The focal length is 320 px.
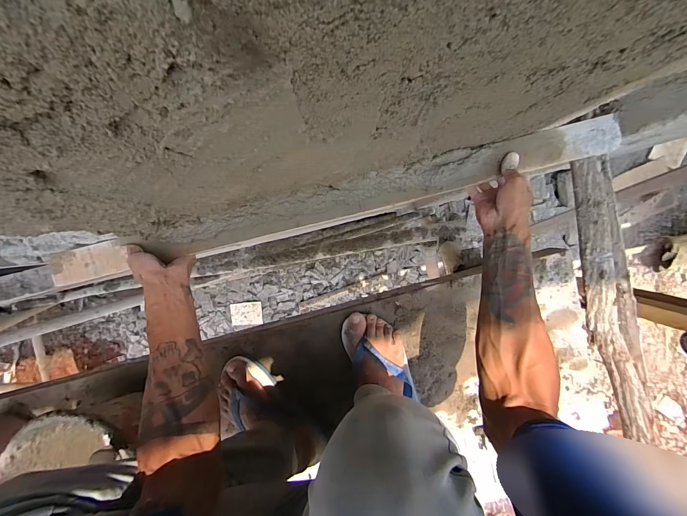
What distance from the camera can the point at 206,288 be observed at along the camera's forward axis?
2.625 metres

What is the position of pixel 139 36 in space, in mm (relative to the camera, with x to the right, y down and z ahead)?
(-70, -76, 108)

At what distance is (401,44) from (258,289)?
8.442ft

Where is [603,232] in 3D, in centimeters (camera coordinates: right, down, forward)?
(50.2, -5.0, 61.1)

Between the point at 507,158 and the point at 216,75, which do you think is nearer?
the point at 216,75

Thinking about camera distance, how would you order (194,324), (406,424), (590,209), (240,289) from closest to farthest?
(406,424), (194,324), (590,209), (240,289)

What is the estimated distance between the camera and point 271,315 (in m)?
2.642

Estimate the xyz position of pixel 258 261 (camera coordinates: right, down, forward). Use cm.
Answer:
(-34.0, 1.3, 125.8)

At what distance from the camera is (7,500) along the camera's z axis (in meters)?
0.281

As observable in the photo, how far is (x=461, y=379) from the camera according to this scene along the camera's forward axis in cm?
63.1

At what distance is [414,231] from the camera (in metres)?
1.003

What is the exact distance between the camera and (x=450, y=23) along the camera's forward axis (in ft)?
0.473

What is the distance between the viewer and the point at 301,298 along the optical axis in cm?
262.9

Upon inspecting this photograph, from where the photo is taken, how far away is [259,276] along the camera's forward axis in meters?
2.565

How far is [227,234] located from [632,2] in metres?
0.501

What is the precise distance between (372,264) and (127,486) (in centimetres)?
228.9

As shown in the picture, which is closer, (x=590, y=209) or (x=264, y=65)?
(x=264, y=65)

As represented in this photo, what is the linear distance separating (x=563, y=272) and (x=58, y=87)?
0.717 meters

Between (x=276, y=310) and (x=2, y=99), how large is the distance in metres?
2.602

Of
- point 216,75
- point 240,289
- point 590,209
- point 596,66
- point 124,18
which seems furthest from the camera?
point 240,289

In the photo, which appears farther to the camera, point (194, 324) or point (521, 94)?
point (194, 324)

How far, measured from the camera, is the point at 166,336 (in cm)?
43.3
